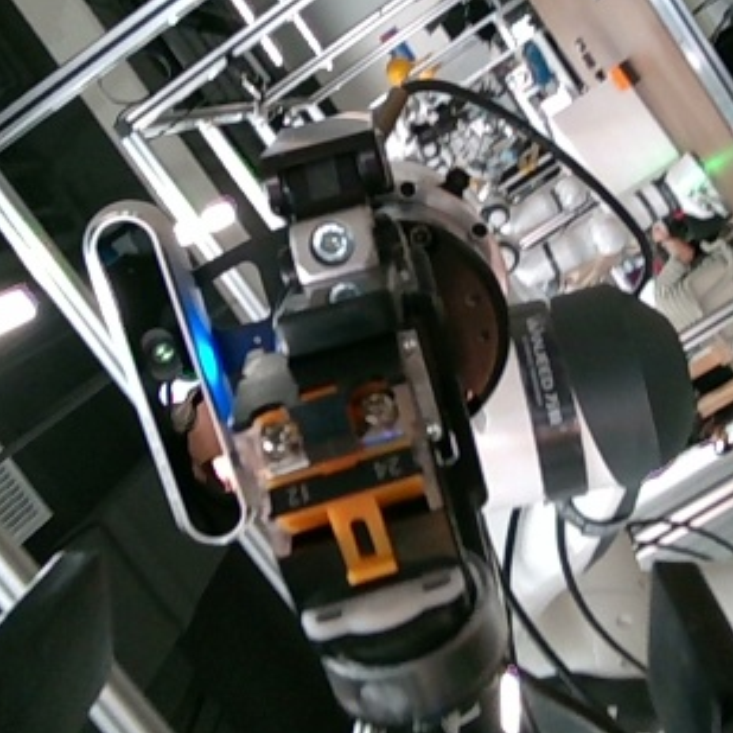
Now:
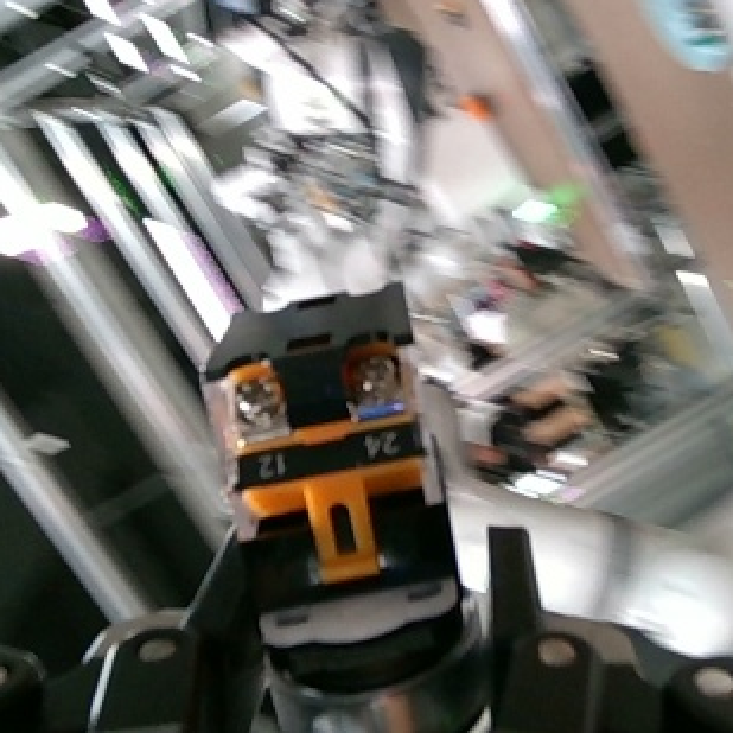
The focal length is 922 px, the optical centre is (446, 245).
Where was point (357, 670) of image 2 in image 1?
moved
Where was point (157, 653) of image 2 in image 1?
on the gripper
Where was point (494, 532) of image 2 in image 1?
on the gripper
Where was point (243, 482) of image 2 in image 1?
on the gripper
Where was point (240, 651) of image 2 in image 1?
on the gripper
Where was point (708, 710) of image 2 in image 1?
on the gripper
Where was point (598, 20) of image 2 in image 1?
out of view
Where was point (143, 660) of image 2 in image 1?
on the gripper
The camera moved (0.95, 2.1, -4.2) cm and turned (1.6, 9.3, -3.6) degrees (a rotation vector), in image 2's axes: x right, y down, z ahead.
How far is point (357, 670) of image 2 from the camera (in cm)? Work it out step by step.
Same point in image 1: it moved, so can't triangulate
Depth ≈ 12.4 cm
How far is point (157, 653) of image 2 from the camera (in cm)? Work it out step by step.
Same point in image 1: it moves with the camera, so can't triangulate
Depth ≈ 11.6 cm
